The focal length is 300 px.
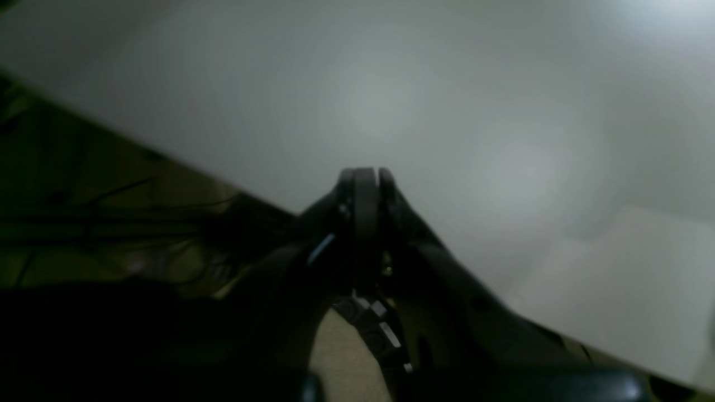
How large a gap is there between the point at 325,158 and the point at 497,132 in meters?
0.110

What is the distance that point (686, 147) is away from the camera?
17.7 cm

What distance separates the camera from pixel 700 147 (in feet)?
0.577

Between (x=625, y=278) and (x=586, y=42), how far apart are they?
0.480 ft

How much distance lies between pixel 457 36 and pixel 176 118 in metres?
0.202

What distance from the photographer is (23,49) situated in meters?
0.235

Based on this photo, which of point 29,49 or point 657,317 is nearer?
point 657,317

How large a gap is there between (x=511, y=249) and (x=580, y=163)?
0.218 feet

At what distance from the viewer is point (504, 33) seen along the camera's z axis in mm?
194

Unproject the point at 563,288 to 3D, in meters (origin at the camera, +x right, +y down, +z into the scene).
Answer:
(0.119, 0.050, 0.179)

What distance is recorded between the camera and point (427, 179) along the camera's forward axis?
191 mm

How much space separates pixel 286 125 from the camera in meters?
0.207

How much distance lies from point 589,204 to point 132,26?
34.5 centimetres

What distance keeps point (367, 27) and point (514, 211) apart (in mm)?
156

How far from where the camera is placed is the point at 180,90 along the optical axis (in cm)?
21.9

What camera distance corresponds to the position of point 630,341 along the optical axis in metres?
0.175

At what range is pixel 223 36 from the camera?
0.221m

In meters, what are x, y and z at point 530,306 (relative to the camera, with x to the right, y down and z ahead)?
(0.099, 0.061, 0.180)

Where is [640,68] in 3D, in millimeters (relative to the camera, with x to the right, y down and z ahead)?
(170, -83, 183)
